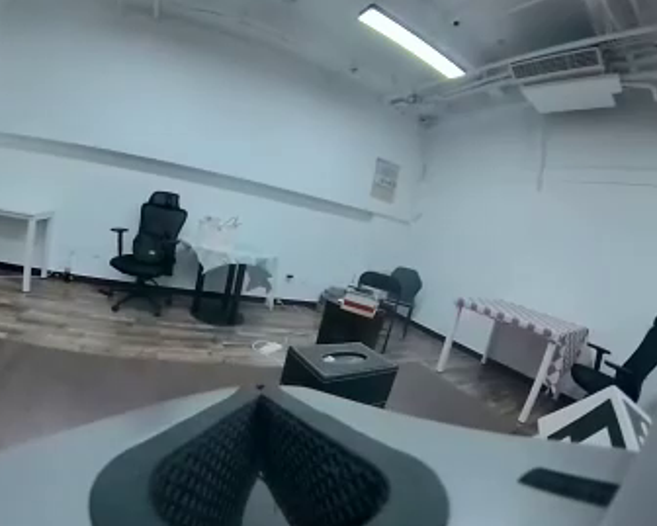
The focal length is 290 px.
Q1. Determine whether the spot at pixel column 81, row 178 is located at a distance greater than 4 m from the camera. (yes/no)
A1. No.

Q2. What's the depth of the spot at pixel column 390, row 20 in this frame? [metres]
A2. It's about 2.06 m away.

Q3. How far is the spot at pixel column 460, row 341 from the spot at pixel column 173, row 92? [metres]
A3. Around 4.73 m.

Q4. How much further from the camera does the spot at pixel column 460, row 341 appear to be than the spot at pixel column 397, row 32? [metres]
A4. Estimated 1.76 m.

